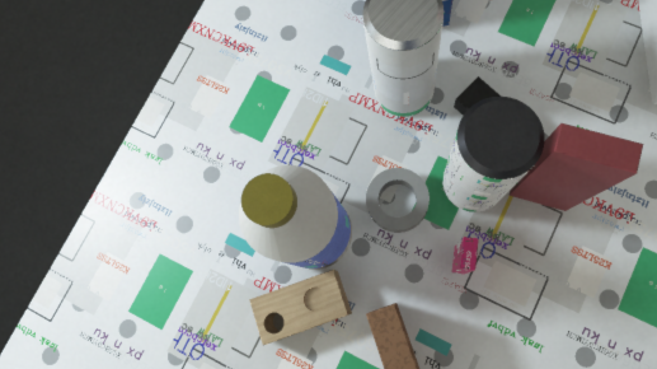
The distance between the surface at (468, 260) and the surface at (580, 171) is 9.4 centimeters.
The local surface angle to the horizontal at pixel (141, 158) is 0 degrees.
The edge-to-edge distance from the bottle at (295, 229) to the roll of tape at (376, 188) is 1.7 centimeters.
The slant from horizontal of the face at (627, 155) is 0 degrees.
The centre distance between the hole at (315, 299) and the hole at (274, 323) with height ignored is 3.8 centimeters.
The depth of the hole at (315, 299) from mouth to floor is 0.3 centimeters.
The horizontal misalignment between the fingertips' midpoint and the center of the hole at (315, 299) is 7.7 centimeters.
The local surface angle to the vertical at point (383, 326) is 90 degrees.
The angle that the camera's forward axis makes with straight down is 15 degrees.
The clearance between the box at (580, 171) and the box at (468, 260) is 5.8 centimeters.
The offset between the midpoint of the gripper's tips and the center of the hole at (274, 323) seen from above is 10.4 centimeters.
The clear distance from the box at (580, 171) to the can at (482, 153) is 0.5 centimeters.
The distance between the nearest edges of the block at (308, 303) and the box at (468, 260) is 9.0 centimeters.
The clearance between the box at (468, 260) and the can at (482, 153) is 3.0 centimeters.
